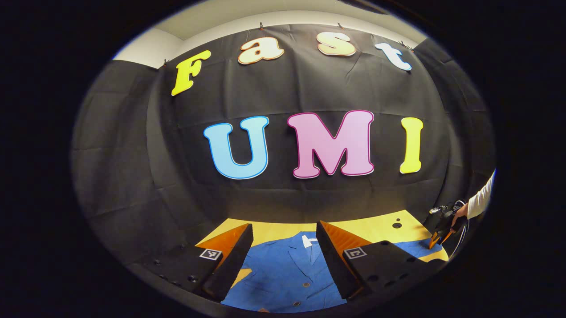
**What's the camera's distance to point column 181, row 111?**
About 61.2 cm.

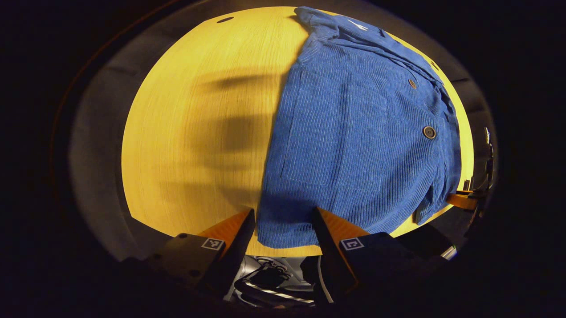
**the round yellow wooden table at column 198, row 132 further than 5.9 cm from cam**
Yes.

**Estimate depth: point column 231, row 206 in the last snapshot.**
Point column 231, row 206 in the last snapshot sits about 15.1 cm away.

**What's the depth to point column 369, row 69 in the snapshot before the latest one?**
Estimated at 39.8 cm.

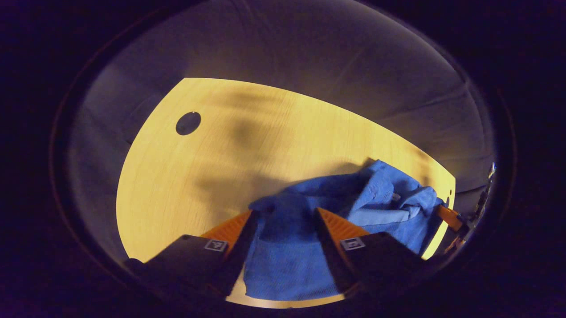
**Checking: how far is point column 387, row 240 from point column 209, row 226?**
approx 21.9 cm

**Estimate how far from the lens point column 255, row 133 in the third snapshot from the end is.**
55.9 cm, roughly.

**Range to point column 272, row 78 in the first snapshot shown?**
I'd say 48.7 cm.

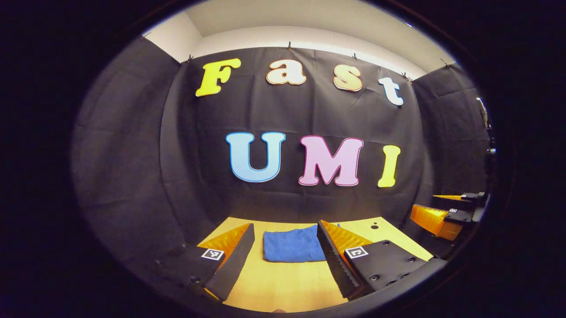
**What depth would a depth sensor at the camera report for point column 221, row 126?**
Estimated at 68.7 cm.

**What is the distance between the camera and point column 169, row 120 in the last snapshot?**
Somewhere near 60.7 cm.

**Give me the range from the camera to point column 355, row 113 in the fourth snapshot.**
Maybe 63.6 cm.

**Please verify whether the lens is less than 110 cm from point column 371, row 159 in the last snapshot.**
Yes.

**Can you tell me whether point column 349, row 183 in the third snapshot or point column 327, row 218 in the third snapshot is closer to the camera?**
Point column 327, row 218 in the third snapshot, I think.

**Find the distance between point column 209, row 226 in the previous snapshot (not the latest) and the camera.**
About 17.1 cm from the camera.

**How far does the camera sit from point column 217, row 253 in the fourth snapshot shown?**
It's 6.5 cm away.

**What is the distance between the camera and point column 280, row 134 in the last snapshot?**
It's roughly 66.0 cm from the lens.

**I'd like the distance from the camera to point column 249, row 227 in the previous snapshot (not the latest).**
It's roughly 10.7 cm from the lens.

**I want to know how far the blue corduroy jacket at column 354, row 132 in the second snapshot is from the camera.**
Approximately 13.7 cm.

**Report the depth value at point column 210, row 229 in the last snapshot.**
That's 81.6 cm.

